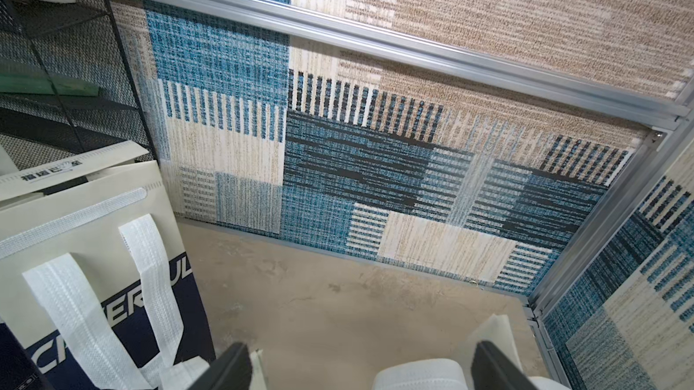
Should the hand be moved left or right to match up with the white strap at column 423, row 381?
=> right
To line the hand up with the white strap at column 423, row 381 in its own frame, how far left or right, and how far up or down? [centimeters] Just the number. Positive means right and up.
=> (4.0, -10.3)
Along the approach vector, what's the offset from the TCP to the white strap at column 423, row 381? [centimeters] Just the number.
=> 6.2
